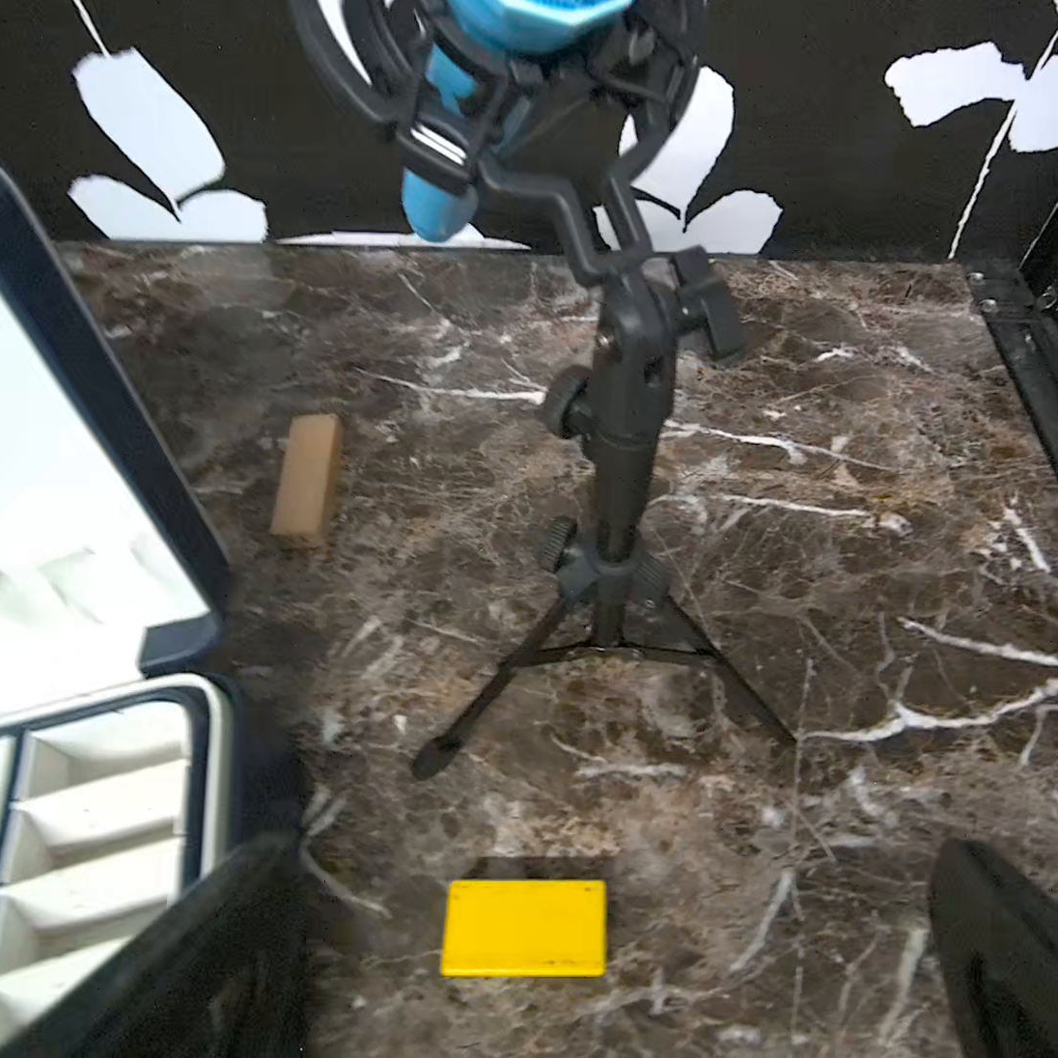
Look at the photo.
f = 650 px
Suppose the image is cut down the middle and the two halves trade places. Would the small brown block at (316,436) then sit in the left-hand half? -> no
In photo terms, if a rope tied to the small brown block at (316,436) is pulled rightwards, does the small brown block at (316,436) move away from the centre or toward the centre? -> toward the centre
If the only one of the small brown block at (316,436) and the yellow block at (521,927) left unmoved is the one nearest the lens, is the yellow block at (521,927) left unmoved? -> yes
